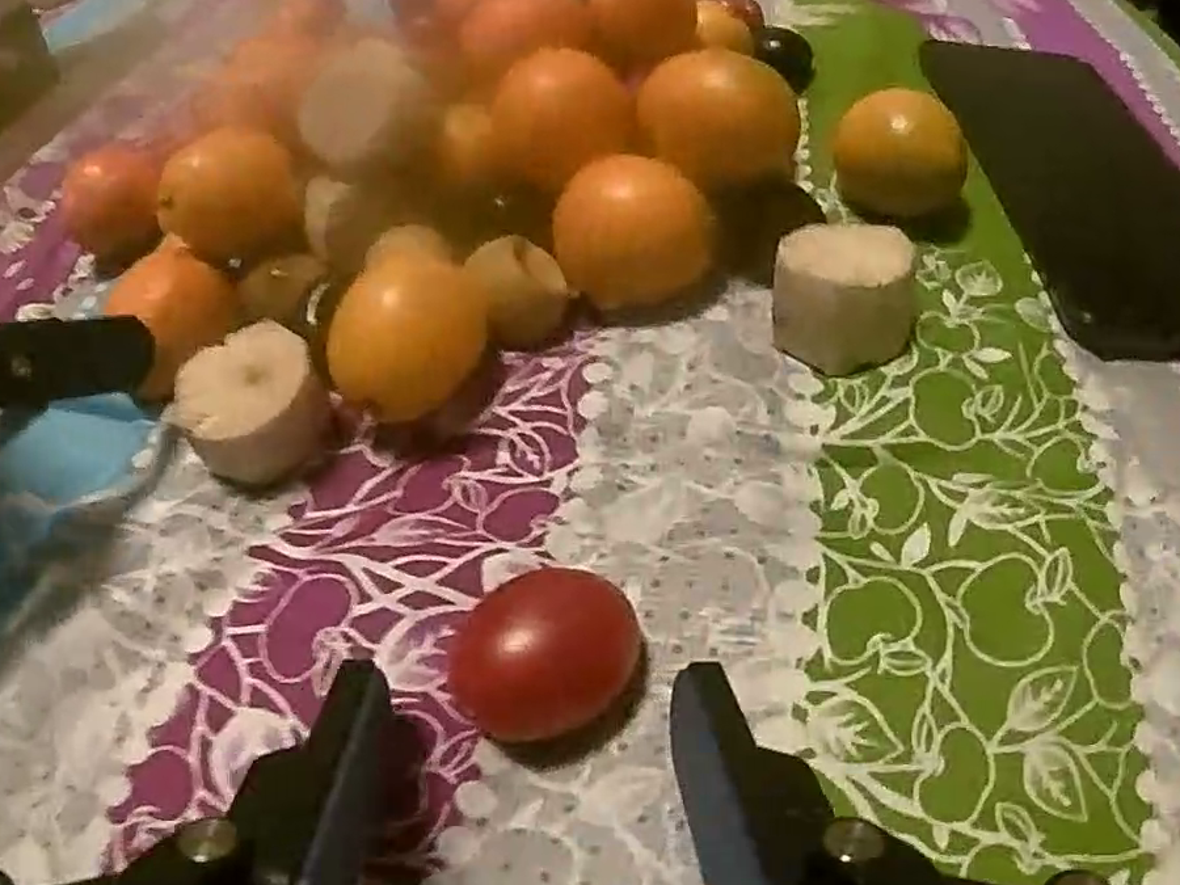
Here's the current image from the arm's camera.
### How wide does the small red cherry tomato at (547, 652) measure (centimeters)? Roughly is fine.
3

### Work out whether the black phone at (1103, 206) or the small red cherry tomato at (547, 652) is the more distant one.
black phone

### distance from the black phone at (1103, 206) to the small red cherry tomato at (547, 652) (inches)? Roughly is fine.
8

